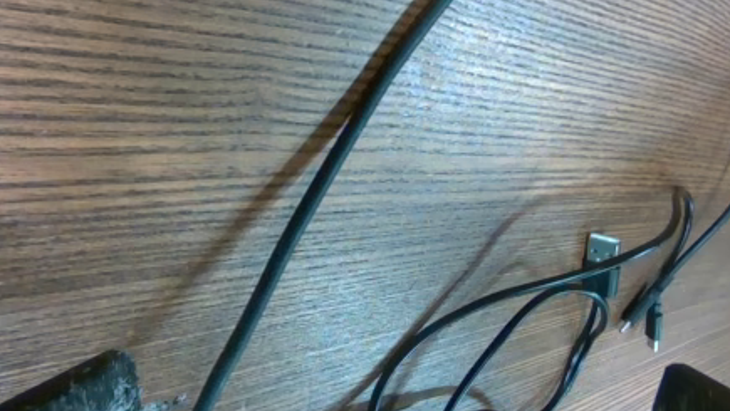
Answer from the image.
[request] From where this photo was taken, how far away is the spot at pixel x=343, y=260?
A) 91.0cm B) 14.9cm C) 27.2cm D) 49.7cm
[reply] B
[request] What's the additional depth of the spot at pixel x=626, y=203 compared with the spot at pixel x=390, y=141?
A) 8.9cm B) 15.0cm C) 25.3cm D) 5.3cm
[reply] A
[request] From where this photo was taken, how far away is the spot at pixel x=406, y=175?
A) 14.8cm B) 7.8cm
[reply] A
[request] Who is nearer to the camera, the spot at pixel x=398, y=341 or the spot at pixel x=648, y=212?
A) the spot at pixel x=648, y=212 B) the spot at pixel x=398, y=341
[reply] B
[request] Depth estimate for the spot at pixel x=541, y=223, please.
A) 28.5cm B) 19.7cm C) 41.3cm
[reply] B
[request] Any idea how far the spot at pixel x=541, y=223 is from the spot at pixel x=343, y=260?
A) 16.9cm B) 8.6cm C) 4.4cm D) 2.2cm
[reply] B
